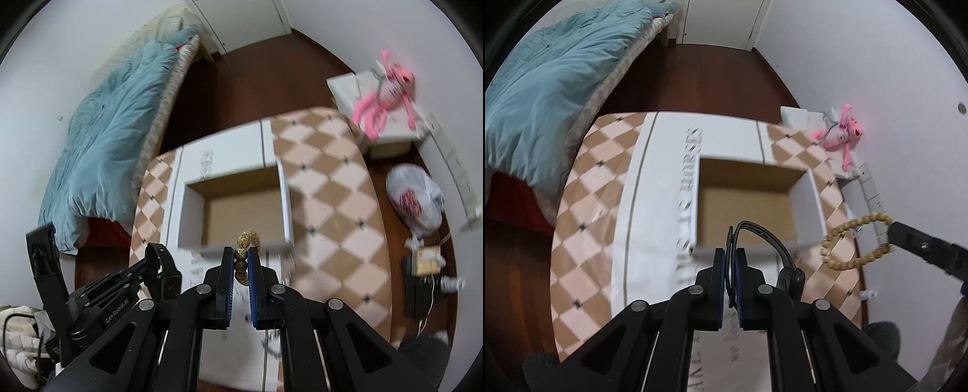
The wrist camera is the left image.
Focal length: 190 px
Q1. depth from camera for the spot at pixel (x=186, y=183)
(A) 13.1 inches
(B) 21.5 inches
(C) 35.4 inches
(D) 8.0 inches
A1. A

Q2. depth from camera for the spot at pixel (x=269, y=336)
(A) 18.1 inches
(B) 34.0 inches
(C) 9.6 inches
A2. C

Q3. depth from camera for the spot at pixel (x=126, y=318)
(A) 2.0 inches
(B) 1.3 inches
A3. A

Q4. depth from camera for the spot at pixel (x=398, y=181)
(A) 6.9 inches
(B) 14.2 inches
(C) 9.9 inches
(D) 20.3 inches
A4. D

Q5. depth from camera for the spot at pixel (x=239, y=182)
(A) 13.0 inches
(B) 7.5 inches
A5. A

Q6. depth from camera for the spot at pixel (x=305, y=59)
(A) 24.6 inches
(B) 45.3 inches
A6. B

